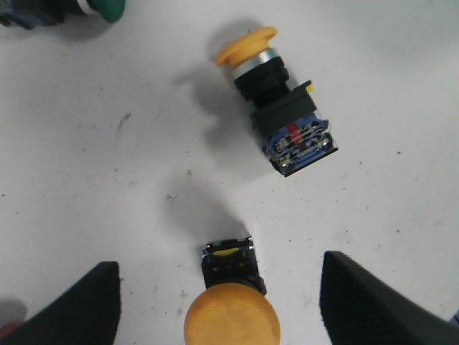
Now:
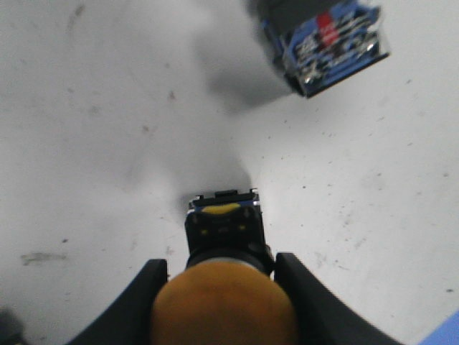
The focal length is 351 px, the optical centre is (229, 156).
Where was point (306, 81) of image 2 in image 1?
[283, 165]
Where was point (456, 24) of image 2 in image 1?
[392, 122]
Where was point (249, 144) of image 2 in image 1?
[246, 208]
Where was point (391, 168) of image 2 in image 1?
[355, 226]
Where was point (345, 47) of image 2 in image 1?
[307, 144]
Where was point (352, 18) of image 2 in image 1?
[311, 126]
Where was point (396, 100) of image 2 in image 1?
[353, 176]
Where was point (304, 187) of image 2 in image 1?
[290, 240]
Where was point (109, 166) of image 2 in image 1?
[141, 225]
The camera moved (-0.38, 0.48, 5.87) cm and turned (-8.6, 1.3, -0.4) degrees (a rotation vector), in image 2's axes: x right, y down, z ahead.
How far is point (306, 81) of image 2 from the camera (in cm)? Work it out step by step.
Same point in image 1: (283, 165)
Lens distortion: small
Corrected for the turn = (283, 165) rotated by (8.6, -1.3, 0.4) degrees = (275, 112)
Parallax in x = 275 - 306 = -31 px
Pixels from centre = 275 - 229 = 46 px
Depth = (focal length × move right - pixels from centre × move ahead) / parallax = (351 × (-0.38) - 46 × 5.87) / (-31) = (-133.38 - 270.02) / (-31) = -403.4 / (-31) = 13.0 cm
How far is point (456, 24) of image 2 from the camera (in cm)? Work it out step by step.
Same point in image 1: (392, 122)
Lens distortion: small
Corrected for the turn = (392, 122) rotated by (8.6, -1.3, 0.4) degrees = (387, 69)
Parallax in x = 387 - 456 = -69 px
Pixels from centre = 387 - 229 = 158 px
Depth = (focal length × move right - pixels from centre × move ahead) / parallax = (351 × (-0.38) - 158 × 5.87) / (-69) = (-133.38 - 927.46) / (-69) = -1060.84 / (-69) = 15.4 cm
